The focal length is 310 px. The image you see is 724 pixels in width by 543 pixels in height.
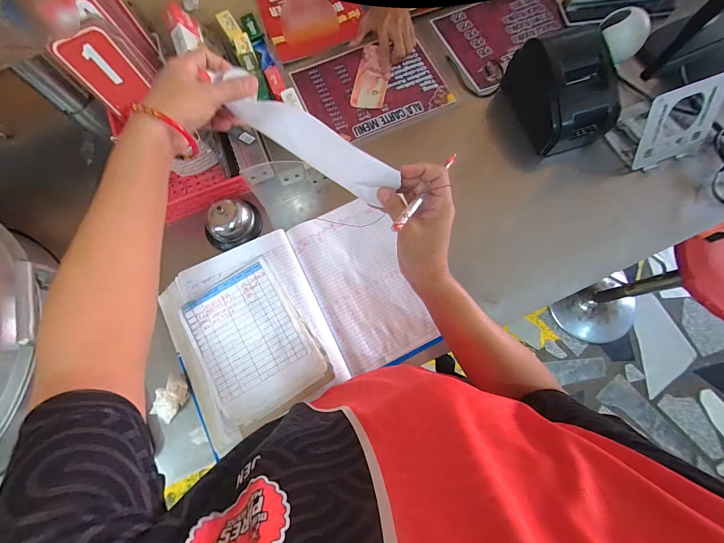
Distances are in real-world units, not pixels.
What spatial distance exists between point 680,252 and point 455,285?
0.912 metres

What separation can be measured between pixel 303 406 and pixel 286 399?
6.8 centimetres

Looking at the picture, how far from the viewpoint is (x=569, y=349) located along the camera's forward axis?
1334 millimetres

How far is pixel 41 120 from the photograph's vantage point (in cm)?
63.1

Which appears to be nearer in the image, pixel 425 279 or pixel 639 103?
pixel 425 279

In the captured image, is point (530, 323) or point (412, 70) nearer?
point (412, 70)

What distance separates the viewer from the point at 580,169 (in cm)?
60.4

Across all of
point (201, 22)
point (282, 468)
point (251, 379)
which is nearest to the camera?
point (282, 468)

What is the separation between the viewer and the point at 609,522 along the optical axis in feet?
0.524

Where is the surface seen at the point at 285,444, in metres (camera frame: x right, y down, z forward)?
(-0.064, 0.145, 0.258)

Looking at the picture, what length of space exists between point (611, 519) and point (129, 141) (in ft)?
1.416

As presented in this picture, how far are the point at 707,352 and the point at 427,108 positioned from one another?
1.640m

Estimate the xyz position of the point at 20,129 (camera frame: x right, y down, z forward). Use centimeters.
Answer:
(-68.4, -28.4, 61.5)

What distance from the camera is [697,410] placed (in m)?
1.207

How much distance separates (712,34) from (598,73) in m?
0.276

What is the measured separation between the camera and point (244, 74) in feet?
1.088

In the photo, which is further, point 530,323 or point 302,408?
point 530,323

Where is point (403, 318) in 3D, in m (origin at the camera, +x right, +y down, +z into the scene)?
(0.064, 0.074, 0.480)

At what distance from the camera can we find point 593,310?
134.1 cm

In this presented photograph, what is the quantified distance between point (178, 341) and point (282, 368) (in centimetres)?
18.6

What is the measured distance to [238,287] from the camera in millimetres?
464

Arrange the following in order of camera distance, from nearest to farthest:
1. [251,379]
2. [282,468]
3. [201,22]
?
[282,468] → [251,379] → [201,22]

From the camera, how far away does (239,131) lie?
466mm
